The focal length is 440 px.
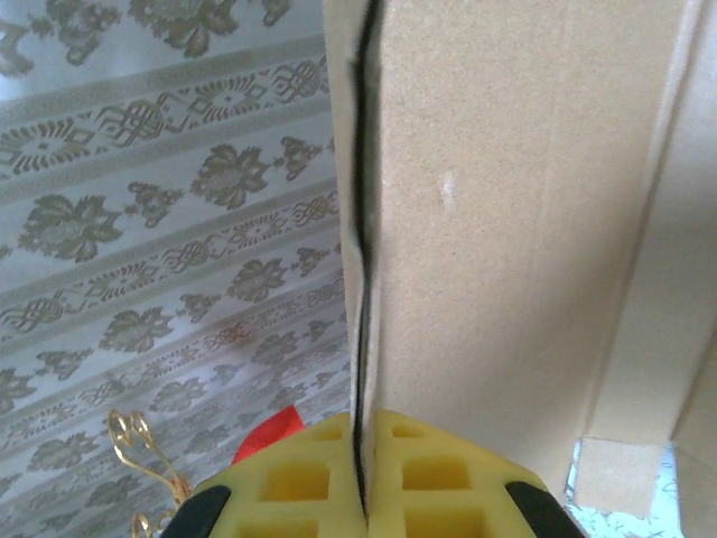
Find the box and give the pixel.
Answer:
[504,224]

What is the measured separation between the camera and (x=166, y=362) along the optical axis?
1.658 feet

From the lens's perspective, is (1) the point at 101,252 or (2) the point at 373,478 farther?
(1) the point at 101,252

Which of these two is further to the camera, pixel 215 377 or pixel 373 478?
pixel 215 377

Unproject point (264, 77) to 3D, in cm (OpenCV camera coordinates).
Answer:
(-7.9, -15.5, 35.4)

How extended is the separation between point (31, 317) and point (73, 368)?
3.21 inches

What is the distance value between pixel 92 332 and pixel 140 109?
0.230m

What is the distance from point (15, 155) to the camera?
296 millimetres

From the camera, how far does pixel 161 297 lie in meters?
0.442

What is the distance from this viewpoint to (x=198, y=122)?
34.9cm

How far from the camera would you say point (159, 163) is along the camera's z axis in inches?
13.89

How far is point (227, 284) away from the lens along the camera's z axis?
47.8cm

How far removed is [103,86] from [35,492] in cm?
50.4

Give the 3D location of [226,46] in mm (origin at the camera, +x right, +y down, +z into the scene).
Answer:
(-101, -165, 323)

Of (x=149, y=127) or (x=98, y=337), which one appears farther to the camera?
(x=98, y=337)

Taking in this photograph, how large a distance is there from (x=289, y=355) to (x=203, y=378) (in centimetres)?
12.3

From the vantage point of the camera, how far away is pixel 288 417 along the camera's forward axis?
561 millimetres

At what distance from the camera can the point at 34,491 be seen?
52.1 cm
